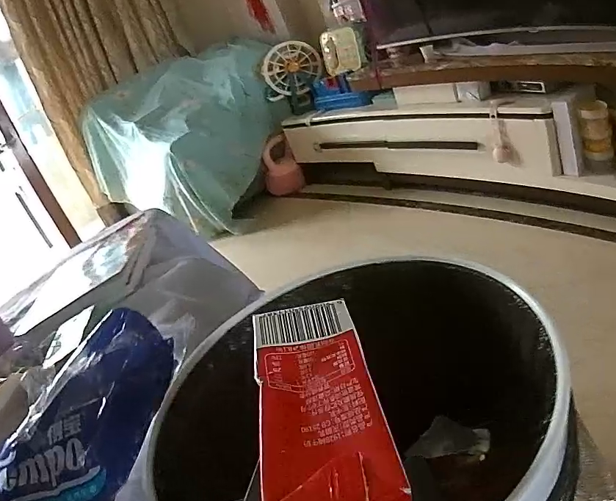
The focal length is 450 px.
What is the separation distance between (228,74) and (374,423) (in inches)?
75.40

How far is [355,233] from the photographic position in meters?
1.425

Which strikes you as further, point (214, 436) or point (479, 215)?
point (479, 215)

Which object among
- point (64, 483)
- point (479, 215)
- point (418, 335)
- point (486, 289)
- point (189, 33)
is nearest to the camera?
point (64, 483)

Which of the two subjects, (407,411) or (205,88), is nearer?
(407,411)

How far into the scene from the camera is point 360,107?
155.3 centimetres

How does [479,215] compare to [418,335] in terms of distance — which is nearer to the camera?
[418,335]

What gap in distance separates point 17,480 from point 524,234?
1.190 m

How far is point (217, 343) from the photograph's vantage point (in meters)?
0.261

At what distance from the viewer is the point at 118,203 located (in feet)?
7.552

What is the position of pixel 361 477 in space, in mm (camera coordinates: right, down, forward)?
(11, 47, 85)

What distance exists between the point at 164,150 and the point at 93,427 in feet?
5.332

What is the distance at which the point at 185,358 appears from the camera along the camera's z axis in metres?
0.304

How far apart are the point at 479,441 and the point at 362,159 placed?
142.3 cm

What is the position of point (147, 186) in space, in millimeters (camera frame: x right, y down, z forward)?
(-693, -300, 1900)

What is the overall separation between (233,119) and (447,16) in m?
0.908

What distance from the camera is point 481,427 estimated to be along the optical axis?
0.263 metres

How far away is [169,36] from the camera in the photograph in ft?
7.959

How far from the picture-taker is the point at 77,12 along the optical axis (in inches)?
79.73

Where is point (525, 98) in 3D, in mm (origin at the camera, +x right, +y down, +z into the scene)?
(572, -443, 1099)

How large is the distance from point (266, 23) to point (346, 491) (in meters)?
2.137

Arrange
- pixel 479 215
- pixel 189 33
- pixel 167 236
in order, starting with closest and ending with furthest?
pixel 167 236 → pixel 479 215 → pixel 189 33

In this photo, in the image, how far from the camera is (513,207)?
4.015ft
